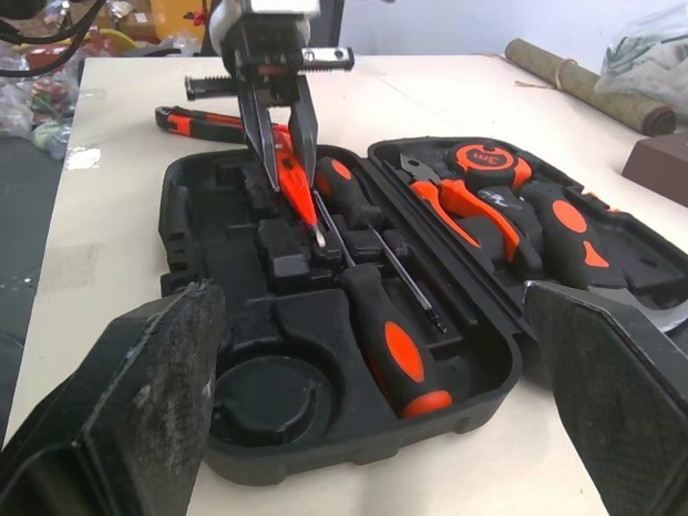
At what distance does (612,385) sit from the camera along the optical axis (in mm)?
68

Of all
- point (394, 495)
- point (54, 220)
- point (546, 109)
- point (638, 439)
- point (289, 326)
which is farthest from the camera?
point (546, 109)

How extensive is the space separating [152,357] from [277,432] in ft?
0.374

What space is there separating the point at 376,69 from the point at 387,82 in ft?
0.228

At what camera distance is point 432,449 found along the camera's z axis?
0.597 feet

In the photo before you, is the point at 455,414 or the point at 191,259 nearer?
the point at 455,414

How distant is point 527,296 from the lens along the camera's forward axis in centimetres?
10.1

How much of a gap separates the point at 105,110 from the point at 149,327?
474 millimetres

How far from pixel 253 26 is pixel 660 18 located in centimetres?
51.1

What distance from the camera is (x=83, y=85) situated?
0.509 m

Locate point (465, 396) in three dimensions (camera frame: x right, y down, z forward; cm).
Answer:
(5.2, 6.0, 18.6)

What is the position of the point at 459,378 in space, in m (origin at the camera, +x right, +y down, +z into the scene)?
(0.052, 0.054, 0.196)

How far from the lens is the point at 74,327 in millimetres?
222

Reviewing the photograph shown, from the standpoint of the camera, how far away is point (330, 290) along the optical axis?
0.220 meters

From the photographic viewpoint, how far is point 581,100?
0.620 m

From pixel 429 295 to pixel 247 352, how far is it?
0.323 feet

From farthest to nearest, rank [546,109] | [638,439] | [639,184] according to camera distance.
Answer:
[546,109] > [639,184] > [638,439]

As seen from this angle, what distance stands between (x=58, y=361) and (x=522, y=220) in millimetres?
277

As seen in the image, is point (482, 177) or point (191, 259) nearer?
point (191, 259)

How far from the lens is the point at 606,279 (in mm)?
239

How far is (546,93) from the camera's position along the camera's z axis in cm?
64.1

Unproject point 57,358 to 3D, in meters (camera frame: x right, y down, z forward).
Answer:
(-0.137, 0.048, 0.206)

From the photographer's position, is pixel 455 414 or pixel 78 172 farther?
pixel 78 172
